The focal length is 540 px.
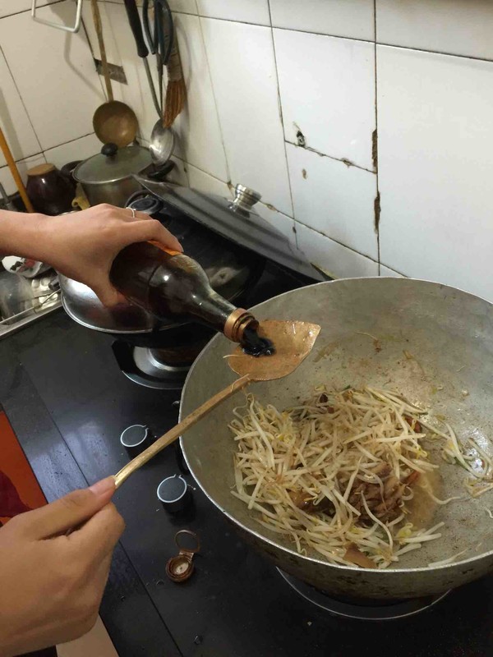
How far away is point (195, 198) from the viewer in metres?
0.95

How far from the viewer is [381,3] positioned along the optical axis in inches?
26.7

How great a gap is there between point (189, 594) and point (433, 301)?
1.73ft

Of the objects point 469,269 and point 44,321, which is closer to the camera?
point 469,269

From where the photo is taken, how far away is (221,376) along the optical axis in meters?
0.78

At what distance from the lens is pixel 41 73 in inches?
57.9

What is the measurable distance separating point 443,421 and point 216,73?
78 centimetres

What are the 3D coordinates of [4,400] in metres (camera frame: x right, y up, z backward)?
(-0.48, -0.14, -1.06)

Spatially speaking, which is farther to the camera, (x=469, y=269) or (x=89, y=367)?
(x=89, y=367)

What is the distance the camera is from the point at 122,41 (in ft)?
4.44

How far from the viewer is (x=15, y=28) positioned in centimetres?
139

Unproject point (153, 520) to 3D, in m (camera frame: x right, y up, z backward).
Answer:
(-0.14, -0.29, -0.81)

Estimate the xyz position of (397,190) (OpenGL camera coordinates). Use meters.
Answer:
(0.23, 0.21, -0.81)

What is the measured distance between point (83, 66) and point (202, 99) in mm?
582

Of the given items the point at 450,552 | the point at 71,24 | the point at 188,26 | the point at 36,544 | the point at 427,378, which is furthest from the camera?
the point at 71,24

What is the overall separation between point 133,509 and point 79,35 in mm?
1302

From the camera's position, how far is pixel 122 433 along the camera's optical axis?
0.93m

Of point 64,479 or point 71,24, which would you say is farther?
point 71,24

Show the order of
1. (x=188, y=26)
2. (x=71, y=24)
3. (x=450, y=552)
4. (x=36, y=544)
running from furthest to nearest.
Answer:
(x=71, y=24), (x=188, y=26), (x=450, y=552), (x=36, y=544)

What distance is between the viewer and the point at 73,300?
0.91 metres

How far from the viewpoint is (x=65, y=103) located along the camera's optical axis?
5.08ft

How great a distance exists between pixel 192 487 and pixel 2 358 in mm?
593

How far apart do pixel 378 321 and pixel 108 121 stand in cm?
109
